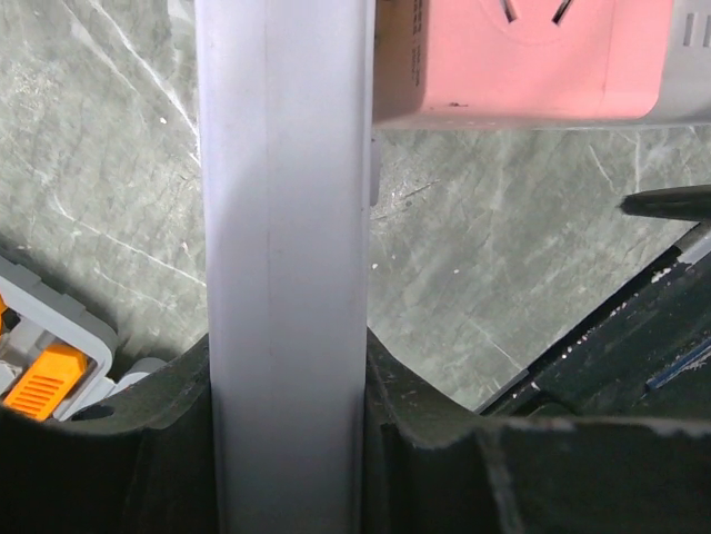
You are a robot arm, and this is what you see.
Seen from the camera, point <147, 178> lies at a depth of 9 in.
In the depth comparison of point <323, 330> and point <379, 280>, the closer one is point <323, 330>.
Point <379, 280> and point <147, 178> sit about 5 in from each other.
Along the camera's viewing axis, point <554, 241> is 10 in out.
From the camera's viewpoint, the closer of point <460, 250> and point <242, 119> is point <242, 119>.
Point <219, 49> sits 3 in from the camera.
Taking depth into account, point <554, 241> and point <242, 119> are 9 in apart.
